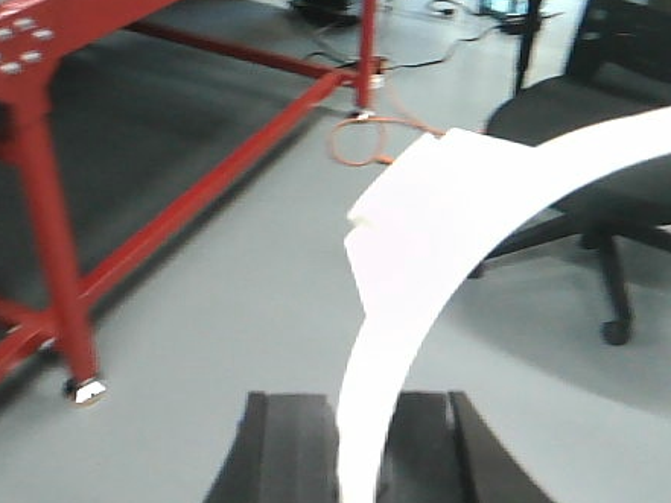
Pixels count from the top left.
Query: Work out how far pixel x=8, y=500 is from the camera's viewpoint. Give it in m. Tell me briefly.
Result: Approximately 1.34 meters.
Query: I'd like the distance from the camera to pixel x=594, y=436. Give it in m. Tell me briefly.
Result: Looks like 1.48 meters.
Query: Could you estimate how far pixel x=332, y=239 is from the camera in m? Tell me briefly.
Result: Maybe 1.96 meters.
Query: As seen in the photo, which lies farther from the camera: pixel x=414, y=76 or pixel x=572, y=170? Tell me briefly.
Result: The more distant is pixel x=414, y=76.
Query: Which is closer to where the photo was taken from, pixel x=201, y=41 or pixel x=225, y=482? Tell me briefly.
Result: Should be pixel x=225, y=482.
Query: If I drew a straight line from pixel x=225, y=482 to pixel x=8, y=500, how long would it be in m? Tell me briefly.
Result: approx 1.42 meters
